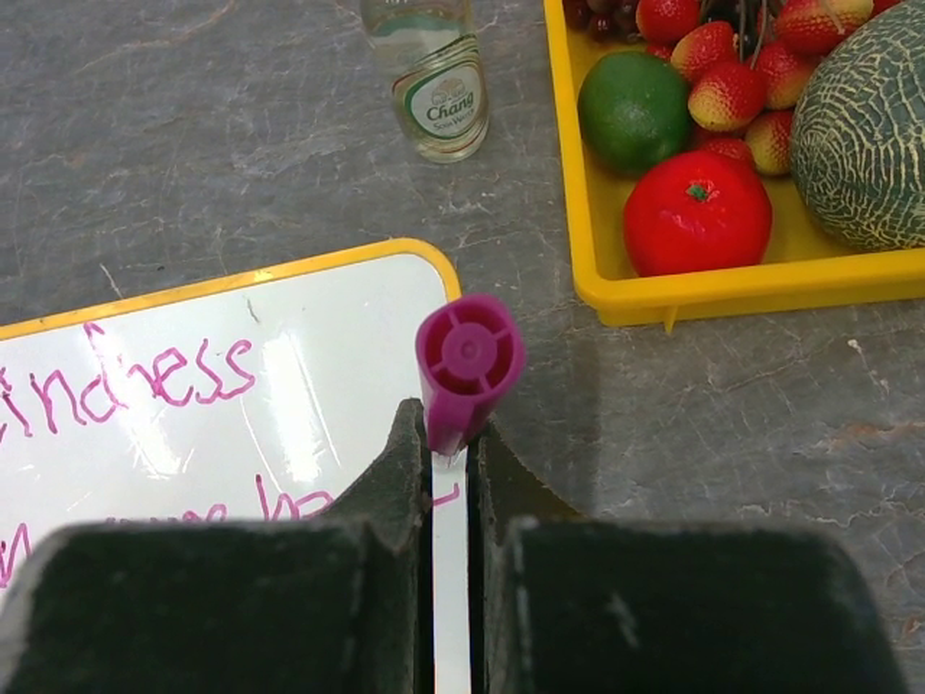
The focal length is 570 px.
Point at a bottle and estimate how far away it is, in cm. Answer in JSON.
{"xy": [422, 39], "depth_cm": 32.3}
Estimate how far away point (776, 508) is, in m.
0.280
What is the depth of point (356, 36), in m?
0.499
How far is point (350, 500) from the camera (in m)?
0.091
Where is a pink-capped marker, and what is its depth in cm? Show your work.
Position in the image: (470, 350)
Edges: (421, 381), (523, 368)
Size in the image = sqrt((523 - 421)^2 + (381 - 368)^2) = 103 px
Physical size: about 1.3 cm
Distance = focal length * physical size / size in the image = 570 * 1.3 / 103 = 7.2 cm
